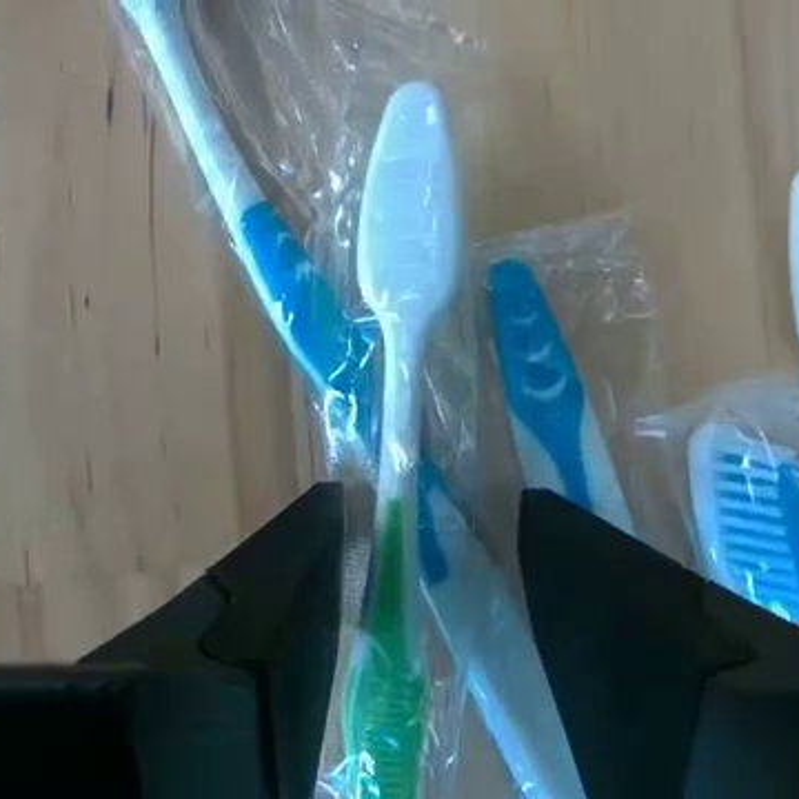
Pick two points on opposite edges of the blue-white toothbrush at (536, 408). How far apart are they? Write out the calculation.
Real span ≈ 1.2 cm
Edges: (510, 418), (585, 391)
Span in pixels = √((585 - 510)² + (418 - 391)²) = 80 px
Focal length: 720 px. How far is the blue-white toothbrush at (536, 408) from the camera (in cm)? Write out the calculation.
Distance from the camera = focal length × real span / span in pixels = 720 × 1.2 / 80 = 10.8 cm
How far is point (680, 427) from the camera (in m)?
0.115
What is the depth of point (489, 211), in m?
0.114
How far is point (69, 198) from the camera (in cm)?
10.9
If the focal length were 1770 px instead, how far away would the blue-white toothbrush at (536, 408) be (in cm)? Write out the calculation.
Distance from the camera = focal length × real span / span in pixels = 1770 × 1.2 / 80 = 26.6 cm
